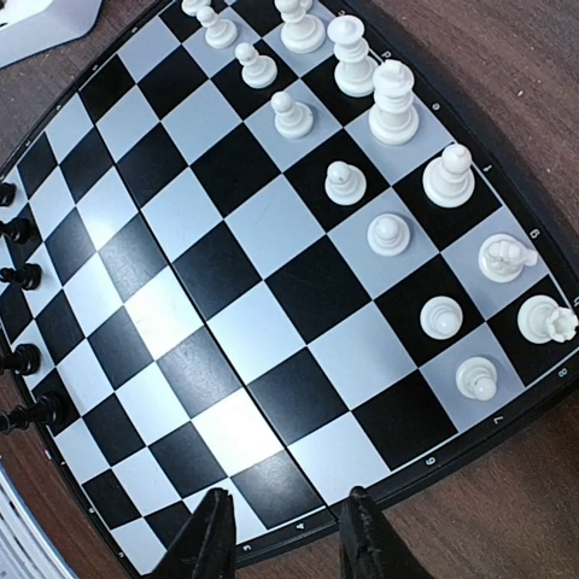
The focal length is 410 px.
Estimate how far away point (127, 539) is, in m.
0.189
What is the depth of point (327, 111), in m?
0.158
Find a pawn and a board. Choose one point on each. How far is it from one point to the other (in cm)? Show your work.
Pawn: pixel (293, 121), depth ≈ 15.6 cm
Board: pixel (227, 337), depth ≈ 17.0 cm
Difference across the image ≈ 9.2 cm
Depth difference = 17.0 - 15.6 = 1.4 cm
Total distance = √(difference across the image² + depth difference²) = √(9.2² + 1.4²) = 9.3 cm
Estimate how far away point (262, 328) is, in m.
0.166
